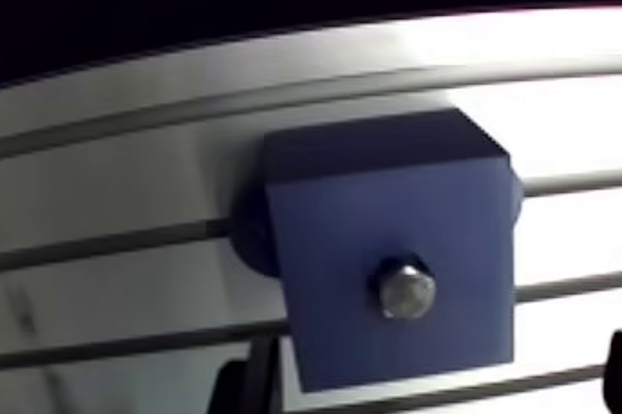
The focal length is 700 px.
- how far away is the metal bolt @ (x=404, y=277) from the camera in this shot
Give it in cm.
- Approximately 20.9 centimeters
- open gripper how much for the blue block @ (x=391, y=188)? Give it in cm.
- Approximately 7.3 centimeters
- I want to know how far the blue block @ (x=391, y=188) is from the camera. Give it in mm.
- Approximately 204 millimeters
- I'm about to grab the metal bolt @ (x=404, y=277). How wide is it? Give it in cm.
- Approximately 1.8 centimeters
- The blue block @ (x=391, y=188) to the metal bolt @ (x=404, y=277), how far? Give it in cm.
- Approximately 2.7 centimeters
